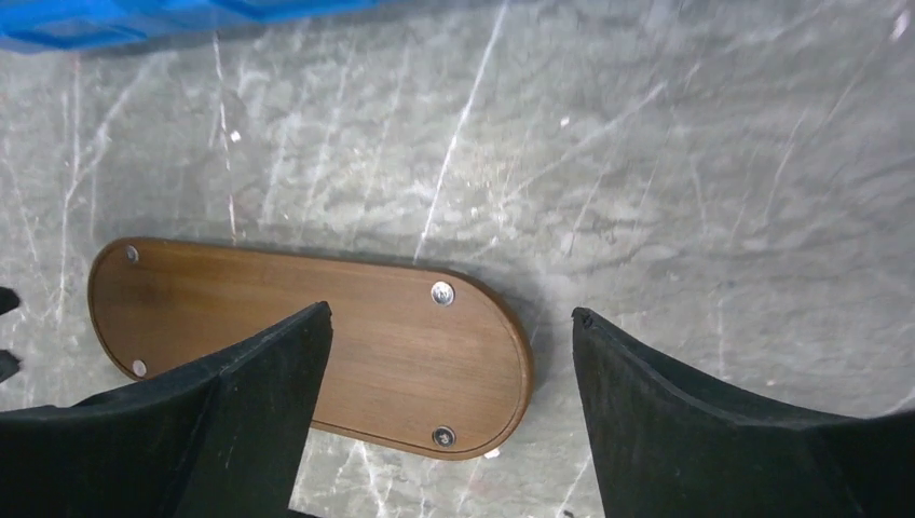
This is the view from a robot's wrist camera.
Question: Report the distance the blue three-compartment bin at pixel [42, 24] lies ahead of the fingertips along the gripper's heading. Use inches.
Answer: 7.0

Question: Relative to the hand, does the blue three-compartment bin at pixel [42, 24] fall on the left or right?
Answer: left

